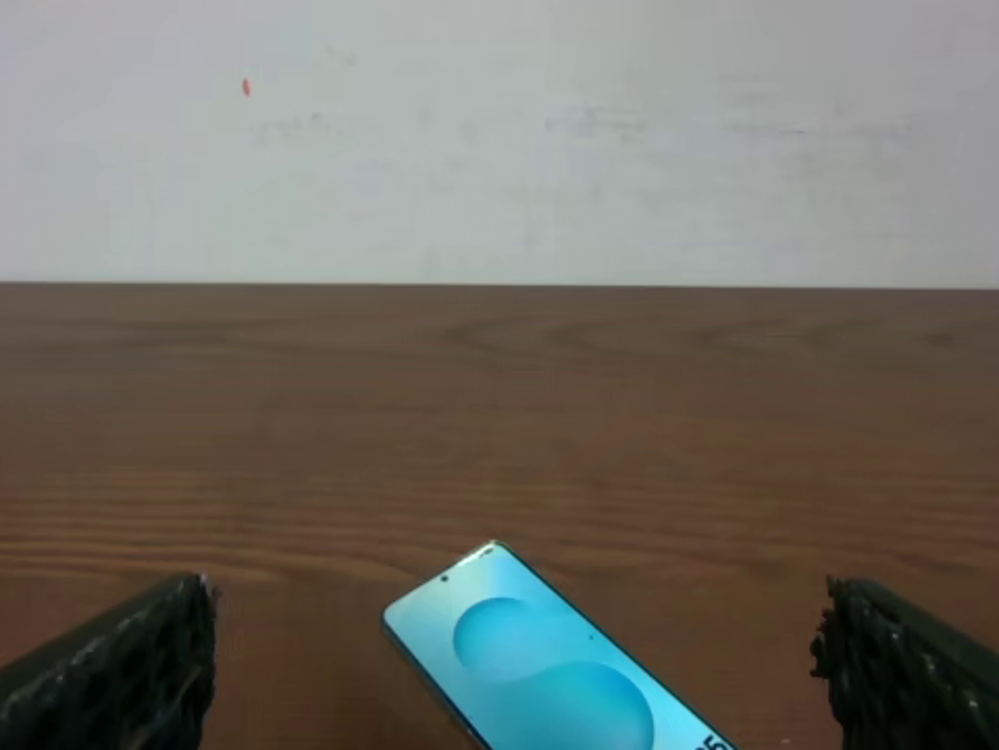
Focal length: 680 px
[request] What side-to-side motion aligns the claw with the phone at (546,690) (centimeters)?
[reply] right by 1.1 cm
[request] As the gripper's camera sees it, which way, up or down, to aim at the phone at (546,690)?
[A] up
[B] down
[reply] [B]
[request] How far in front of the end effector tip, along its axis, is the phone at (546,690)?
[A] 10.9 cm
[B] 22.1 cm
[C] 15.6 cm
[reply] [A]
